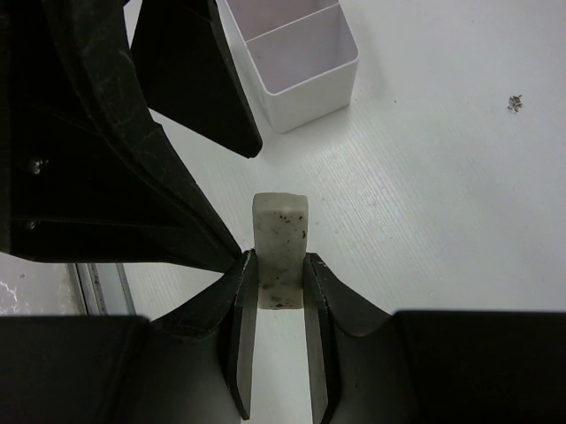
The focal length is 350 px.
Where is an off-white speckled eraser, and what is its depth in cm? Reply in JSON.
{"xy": [280, 221], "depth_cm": 13.0}
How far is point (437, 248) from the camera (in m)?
0.320
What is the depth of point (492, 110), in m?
0.358
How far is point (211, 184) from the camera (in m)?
0.361
